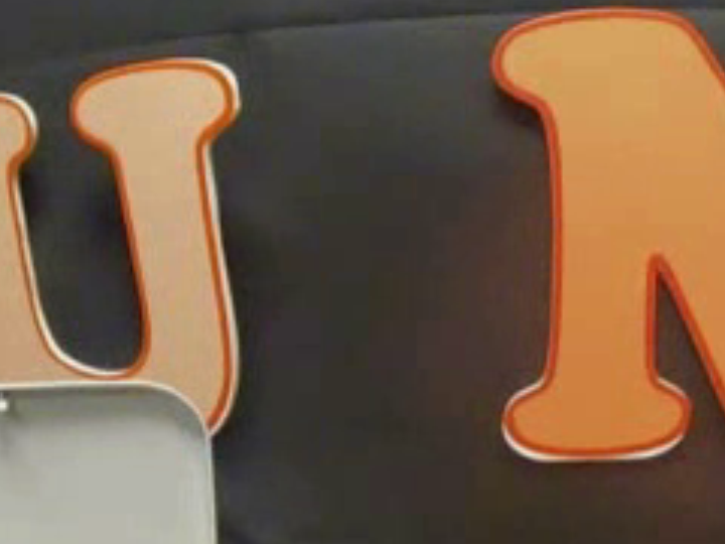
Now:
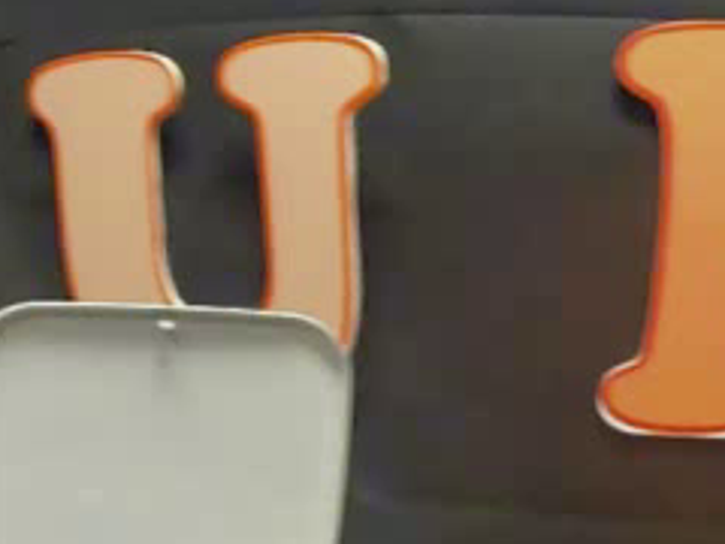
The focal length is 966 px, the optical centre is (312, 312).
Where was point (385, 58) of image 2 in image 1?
[237, 82]
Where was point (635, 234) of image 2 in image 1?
[528, 246]
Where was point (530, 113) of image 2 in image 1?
[405, 125]
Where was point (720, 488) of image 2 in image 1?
[643, 509]
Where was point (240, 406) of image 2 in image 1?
[91, 481]
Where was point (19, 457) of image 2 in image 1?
out of view
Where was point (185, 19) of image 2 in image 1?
[41, 53]
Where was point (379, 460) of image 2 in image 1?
[274, 508]
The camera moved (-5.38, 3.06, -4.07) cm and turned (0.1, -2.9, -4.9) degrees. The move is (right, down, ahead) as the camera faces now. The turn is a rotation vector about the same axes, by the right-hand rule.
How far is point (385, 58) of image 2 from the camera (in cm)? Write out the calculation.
Same point in image 1: (237, 82)
Lens distortion: too large to triangulate
Estimated depth: about 71.0 cm
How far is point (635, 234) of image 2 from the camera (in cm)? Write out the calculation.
Same point in image 1: (528, 246)
Lens distortion: too large to triangulate
Estimated depth: about 67.0 cm
